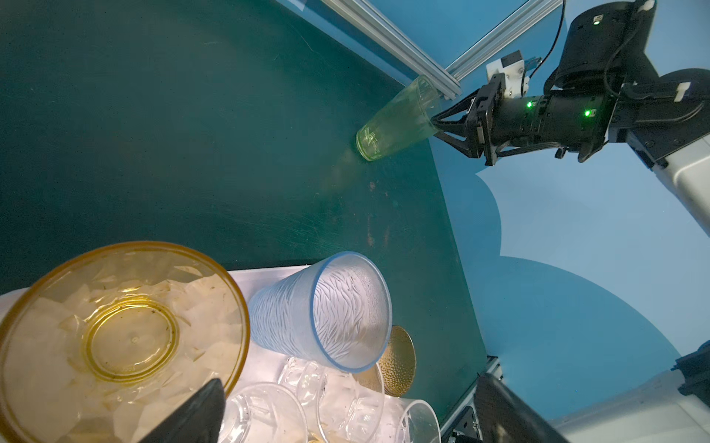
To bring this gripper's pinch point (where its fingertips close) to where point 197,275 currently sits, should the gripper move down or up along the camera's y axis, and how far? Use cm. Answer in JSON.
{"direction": "up", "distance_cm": 3.5}

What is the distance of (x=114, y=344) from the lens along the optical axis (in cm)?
19.0

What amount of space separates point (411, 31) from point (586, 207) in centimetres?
51.2

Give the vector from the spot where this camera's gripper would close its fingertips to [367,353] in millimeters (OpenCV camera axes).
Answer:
(14, 28, 95)

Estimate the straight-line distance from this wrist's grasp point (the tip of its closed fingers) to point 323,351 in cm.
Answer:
6.9

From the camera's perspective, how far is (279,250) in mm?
307

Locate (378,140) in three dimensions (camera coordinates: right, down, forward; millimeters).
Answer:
(48, -163, 427)

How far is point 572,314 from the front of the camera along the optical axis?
0.552 metres

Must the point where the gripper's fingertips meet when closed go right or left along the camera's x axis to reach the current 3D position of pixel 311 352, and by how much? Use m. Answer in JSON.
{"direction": "left", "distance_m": 0.025}

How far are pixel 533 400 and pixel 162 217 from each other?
0.826m

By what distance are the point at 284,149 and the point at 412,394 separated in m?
0.410

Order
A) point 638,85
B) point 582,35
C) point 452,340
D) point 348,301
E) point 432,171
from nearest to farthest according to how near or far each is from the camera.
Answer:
point 348,301
point 638,85
point 582,35
point 452,340
point 432,171

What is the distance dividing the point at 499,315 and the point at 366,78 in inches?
24.71

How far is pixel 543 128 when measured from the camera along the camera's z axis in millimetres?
288

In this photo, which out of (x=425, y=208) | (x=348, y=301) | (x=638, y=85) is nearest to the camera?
(x=348, y=301)

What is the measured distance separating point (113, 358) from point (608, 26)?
1.699 feet

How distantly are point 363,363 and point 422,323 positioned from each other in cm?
32.6

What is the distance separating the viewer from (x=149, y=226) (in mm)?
225

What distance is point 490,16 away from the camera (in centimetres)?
55.3

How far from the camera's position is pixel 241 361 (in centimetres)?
12.5

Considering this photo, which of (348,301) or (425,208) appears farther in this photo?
(425,208)

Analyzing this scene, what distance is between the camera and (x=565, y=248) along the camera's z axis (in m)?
0.554

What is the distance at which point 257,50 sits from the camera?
0.354 m

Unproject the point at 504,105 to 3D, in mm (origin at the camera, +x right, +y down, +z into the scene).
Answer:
(194, -161, 312)

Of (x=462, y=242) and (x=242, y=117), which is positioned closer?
(x=242, y=117)

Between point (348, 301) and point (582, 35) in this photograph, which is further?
point (582, 35)

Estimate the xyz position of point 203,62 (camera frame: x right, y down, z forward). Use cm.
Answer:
(-17.4, -20.0, 29.5)
